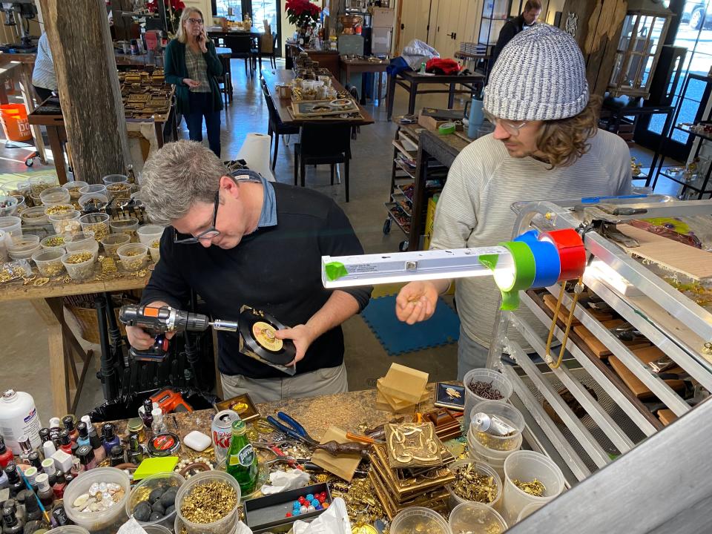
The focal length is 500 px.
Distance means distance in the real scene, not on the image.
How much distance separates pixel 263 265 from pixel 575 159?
4.13 feet

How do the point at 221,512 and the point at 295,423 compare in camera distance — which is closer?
the point at 221,512

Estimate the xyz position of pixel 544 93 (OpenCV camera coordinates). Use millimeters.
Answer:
(620, -572, 1639)

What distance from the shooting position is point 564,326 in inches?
55.1

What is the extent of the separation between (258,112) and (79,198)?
743 cm

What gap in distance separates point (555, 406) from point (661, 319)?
40 centimetres

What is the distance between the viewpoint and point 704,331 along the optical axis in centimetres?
93

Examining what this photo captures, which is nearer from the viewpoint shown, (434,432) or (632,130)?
(434,432)

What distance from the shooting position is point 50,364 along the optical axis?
9.94ft

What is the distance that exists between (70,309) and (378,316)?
2.37 metres

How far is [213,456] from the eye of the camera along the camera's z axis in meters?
1.63

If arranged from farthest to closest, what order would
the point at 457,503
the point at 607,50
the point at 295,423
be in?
the point at 607,50 → the point at 295,423 → the point at 457,503

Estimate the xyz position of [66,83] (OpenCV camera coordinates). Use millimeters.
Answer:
(-1927, -1221, 3316)

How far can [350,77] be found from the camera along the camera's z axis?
32.9ft

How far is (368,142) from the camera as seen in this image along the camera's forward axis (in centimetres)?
880

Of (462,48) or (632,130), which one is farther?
(462,48)

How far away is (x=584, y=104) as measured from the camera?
1730 mm

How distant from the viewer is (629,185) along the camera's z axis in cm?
207

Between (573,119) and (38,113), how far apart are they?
538cm

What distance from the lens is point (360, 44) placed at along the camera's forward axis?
33.3ft

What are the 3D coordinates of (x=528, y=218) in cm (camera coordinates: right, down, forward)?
(51, -14, 148)

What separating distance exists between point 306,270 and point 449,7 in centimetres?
1207

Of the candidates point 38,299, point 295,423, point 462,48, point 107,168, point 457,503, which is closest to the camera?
point 457,503
